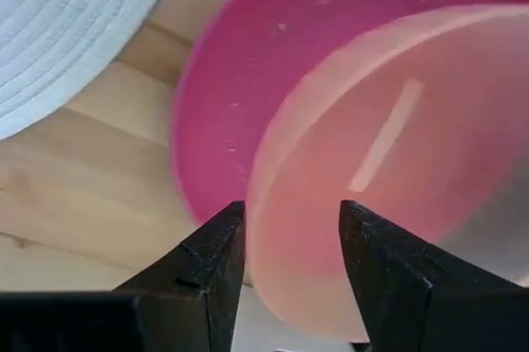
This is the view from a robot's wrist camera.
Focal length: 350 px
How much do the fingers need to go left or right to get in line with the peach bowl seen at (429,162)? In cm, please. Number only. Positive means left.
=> -8.0
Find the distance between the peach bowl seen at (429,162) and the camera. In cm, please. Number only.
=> 19.7
